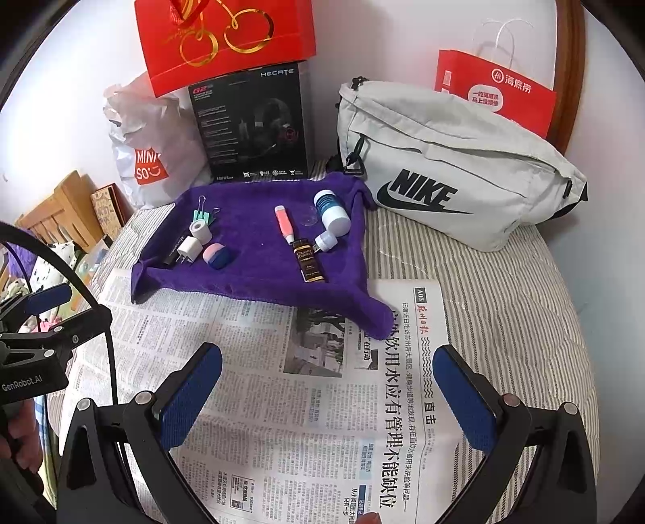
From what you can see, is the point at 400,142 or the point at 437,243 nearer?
the point at 400,142

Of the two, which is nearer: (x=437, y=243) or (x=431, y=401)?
(x=431, y=401)

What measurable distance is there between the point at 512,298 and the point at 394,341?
7.45 inches

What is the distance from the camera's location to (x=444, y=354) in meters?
0.096

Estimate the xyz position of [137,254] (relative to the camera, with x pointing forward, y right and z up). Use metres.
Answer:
(0.371, -0.363, 0.037)

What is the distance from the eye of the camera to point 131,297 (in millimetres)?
284

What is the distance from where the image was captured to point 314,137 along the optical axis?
1.562ft

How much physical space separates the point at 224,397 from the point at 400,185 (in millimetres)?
348

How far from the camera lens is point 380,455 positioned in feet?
0.586

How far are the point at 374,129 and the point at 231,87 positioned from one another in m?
0.258

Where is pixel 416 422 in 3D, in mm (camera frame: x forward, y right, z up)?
(194, 84, -140)

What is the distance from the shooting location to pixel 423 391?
0.216 meters

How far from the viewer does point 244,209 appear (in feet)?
1.331

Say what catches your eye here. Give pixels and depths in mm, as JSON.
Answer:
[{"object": "grey Nike bag", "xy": [451, 177], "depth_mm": 279}, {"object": "red paper bag", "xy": [496, 93], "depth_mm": 262}, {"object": "striped bedcover", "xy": [503, 290], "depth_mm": 283}]

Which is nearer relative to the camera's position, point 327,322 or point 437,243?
point 327,322

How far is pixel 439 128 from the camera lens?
0.289 m

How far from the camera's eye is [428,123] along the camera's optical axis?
0.954 ft

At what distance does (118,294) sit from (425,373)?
467 millimetres
